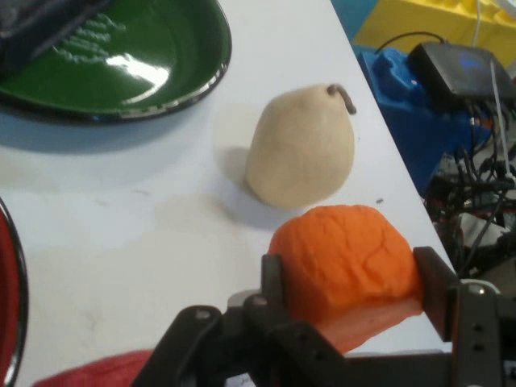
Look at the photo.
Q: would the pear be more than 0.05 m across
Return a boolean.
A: true
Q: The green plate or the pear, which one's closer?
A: pear
